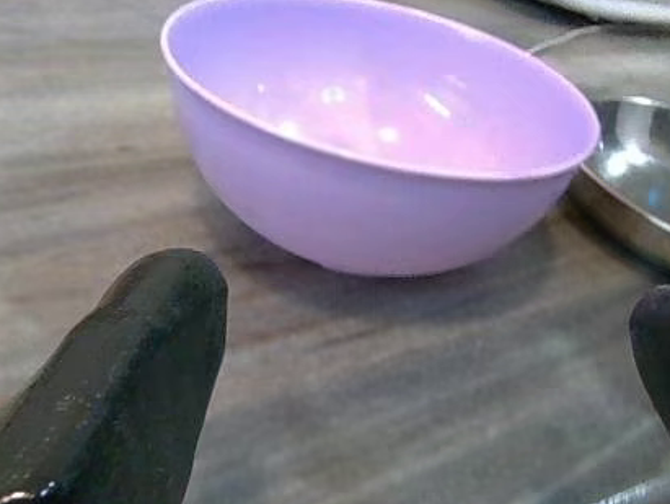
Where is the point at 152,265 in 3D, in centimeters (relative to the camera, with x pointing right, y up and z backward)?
(-2.5, -0.2, -9.3)

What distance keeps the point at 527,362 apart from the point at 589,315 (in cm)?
4.0

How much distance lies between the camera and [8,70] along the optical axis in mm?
301

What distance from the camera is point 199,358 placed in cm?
9.2

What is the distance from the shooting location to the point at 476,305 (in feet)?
0.714

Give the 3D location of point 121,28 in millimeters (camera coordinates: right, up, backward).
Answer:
(-113, 119, -365)

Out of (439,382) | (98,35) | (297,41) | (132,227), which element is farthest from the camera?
(98,35)

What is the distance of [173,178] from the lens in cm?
25.0

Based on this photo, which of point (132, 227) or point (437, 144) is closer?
point (132, 227)

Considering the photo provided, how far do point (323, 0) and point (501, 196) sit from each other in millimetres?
131

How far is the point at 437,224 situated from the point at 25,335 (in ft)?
0.369

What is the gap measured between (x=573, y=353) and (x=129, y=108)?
0.676 ft

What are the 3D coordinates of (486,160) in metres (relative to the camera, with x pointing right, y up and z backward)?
(0.061, 0.037, -0.264)

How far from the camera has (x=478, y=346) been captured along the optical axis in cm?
20.1

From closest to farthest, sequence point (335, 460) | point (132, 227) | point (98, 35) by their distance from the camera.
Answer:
point (335, 460), point (132, 227), point (98, 35)

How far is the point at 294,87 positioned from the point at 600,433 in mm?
173

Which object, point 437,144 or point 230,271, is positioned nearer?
point 230,271

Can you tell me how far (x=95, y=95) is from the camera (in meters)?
0.296

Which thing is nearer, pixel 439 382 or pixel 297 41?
pixel 439 382

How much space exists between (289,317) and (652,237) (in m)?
0.148

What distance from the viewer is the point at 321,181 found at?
175mm

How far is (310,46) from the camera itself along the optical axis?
269 mm

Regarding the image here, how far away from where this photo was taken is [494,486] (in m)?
0.161
